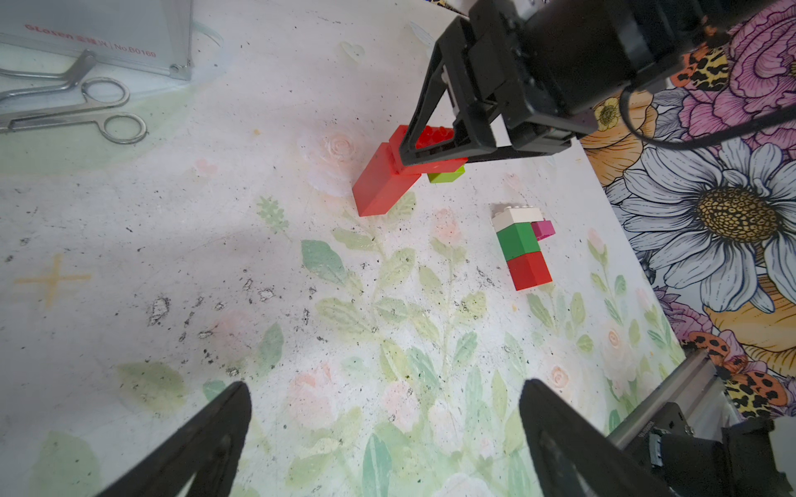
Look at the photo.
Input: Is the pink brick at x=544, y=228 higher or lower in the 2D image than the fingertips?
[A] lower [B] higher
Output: B
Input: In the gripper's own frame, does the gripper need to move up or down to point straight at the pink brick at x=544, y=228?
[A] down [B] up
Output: A
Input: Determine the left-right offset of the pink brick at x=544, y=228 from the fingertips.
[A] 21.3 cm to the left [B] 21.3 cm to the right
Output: B
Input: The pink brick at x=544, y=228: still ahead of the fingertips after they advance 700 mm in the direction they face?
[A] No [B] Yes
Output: A
